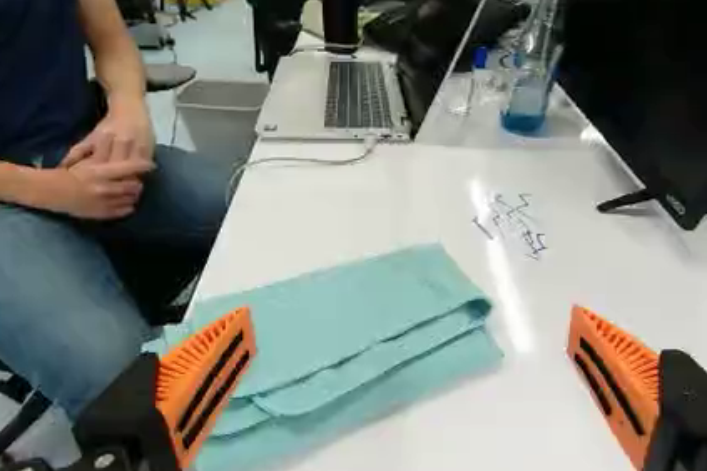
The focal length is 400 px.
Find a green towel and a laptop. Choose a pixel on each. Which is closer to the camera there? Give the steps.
Green towel: at (358, 339), depth ≈ 30.4 cm
Laptop: at (328, 97), depth ≈ 65.3 cm
Compare the depths: 30.4 < 65.3
Closer to the camera: green towel
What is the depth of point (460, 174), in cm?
53.9
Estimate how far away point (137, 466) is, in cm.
10.7
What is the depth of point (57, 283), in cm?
45.0
